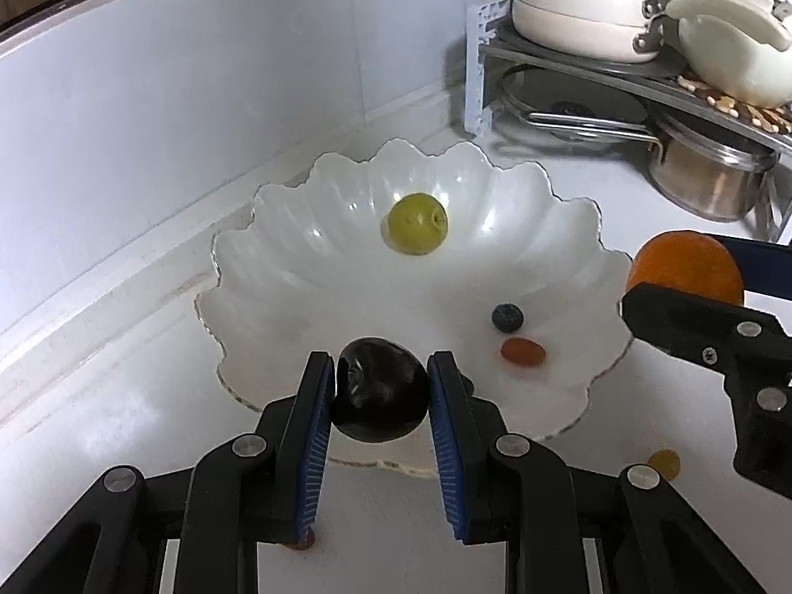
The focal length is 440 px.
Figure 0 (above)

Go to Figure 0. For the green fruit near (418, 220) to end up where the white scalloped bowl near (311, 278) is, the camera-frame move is 0.083 m left, 0.045 m down and 0.002 m forward.
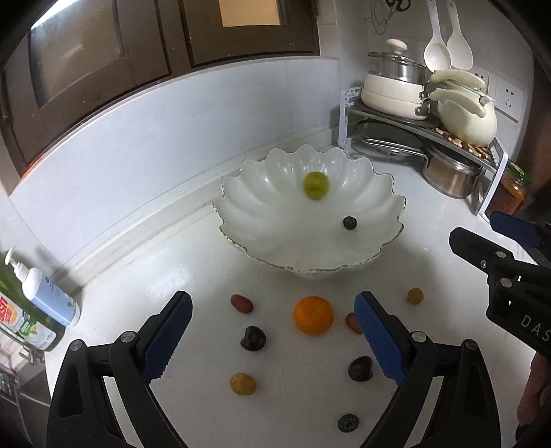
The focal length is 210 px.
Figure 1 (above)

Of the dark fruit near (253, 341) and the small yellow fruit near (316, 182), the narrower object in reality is the dark fruit.
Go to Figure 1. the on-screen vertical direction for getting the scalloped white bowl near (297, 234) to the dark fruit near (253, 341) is down
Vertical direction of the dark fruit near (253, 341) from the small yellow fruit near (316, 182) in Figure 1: down
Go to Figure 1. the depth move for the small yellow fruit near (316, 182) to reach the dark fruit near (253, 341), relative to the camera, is closer
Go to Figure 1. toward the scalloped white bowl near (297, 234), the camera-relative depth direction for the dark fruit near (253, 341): farther
